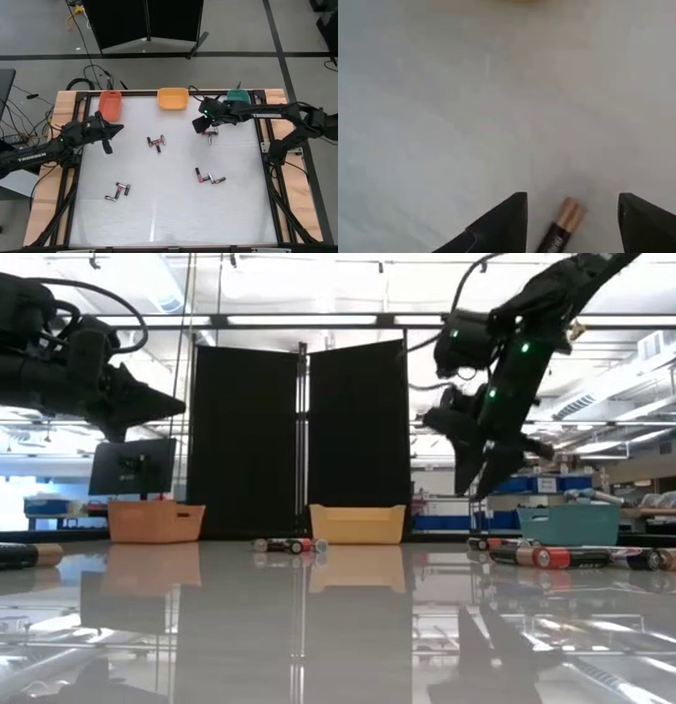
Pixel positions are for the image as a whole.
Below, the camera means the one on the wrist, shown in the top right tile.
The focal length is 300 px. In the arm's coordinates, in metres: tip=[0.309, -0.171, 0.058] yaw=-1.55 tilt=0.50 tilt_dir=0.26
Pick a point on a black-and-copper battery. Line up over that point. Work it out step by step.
Black-and-copper battery: at (554, 239)
Where the gripper would land: (577, 197)
Offset right in the picture ≈ -0.012 m
Offset up in the picture ≈ -0.024 m
Picture right, in the arm's axes = (cos(yaw), sin(yaw)) = (cos(-1.55), sin(-1.55)) = (0.021, -1.000)
Picture up, in the arm's axes = (-sin(yaw), cos(yaw)) = (1.000, 0.021)
Move = offset right × picture right + offset up × picture up = -0.012 × (0.021, -1.000) + (-0.024) × (1.000, 0.021) = (-0.024, 0.011) m
Target = tip + move = (0.309, -0.171) + (-0.024, 0.011) = (0.285, -0.160) m
Distance to move = √((-0.024)² + 0.011²) = 0.026 m
Lined up before moving (within 0.02 m)? 0.026 ≥ 0.02, so no
